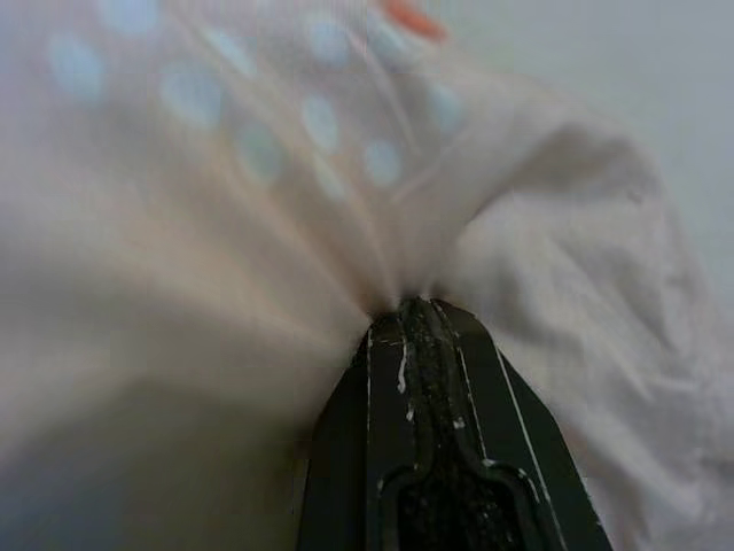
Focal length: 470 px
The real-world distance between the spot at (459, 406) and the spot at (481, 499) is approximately 13mm.
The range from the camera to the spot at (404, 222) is 92mm.
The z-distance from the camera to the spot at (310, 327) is 76mm.
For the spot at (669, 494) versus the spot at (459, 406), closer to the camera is the spot at (459, 406).
